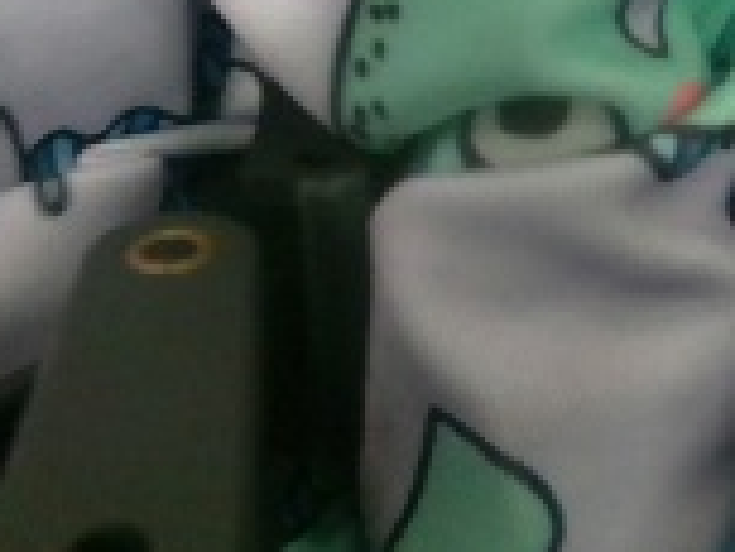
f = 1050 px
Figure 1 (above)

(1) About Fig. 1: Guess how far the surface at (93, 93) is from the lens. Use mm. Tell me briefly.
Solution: It's roughly 106 millimeters from the lens.
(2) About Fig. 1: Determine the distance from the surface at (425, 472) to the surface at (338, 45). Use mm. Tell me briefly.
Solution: approx 36 millimeters
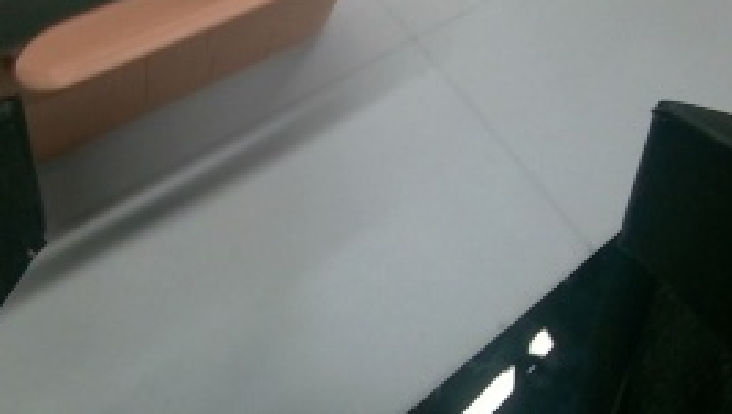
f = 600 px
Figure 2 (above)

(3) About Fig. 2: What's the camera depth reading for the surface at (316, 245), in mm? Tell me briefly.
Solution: Maybe 199 millimeters.
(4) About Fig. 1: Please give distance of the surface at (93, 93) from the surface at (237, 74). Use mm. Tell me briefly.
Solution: I get 14 millimeters.
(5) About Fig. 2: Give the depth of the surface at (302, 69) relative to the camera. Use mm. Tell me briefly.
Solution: Somewhere near 223 millimeters.
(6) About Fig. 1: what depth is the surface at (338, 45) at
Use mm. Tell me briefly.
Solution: Somewhere near 82 millimeters.
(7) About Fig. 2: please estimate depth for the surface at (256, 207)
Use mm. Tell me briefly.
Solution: I'd estimate 197 millimeters.
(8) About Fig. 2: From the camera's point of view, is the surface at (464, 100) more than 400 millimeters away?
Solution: no
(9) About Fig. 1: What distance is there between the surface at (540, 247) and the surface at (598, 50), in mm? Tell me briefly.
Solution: 16 millimeters
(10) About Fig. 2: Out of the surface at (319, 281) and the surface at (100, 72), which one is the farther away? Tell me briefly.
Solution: Farther: the surface at (319, 281)
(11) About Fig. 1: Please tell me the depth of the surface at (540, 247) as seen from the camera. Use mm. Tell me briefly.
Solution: Estimated at 83 millimeters.
